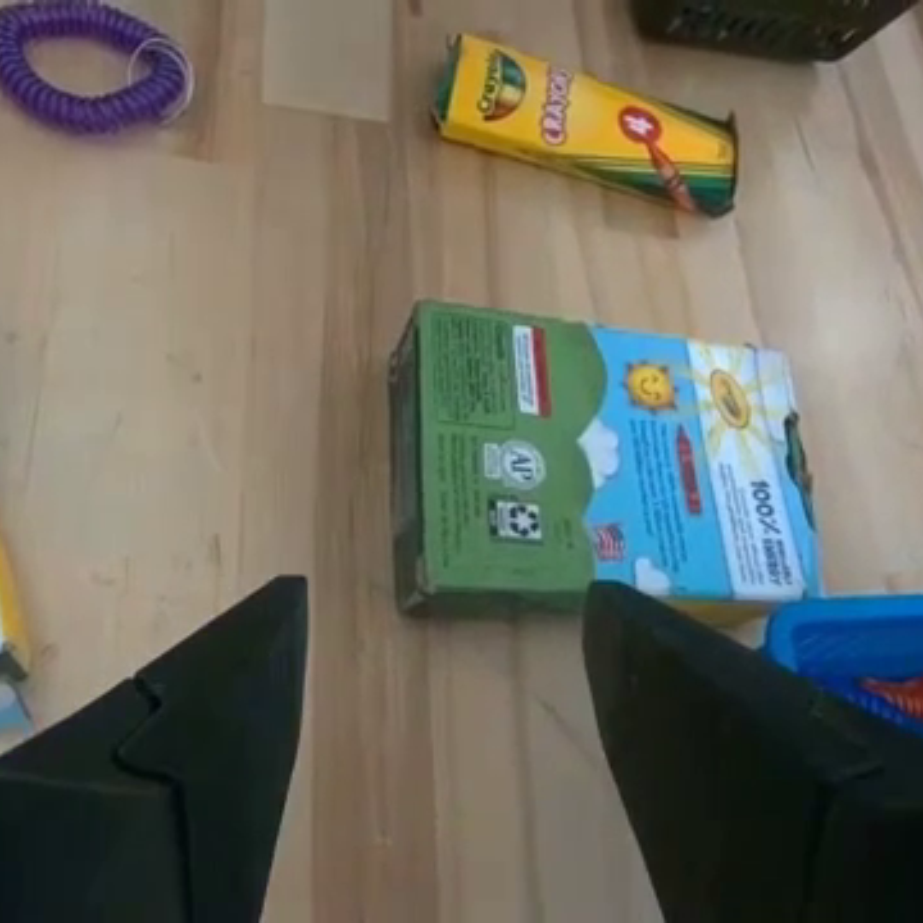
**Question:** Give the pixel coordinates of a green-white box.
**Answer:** [598, 462]

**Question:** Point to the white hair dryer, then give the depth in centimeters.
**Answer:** can't see any white hair dryer

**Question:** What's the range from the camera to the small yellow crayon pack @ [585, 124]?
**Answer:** ~26.2cm

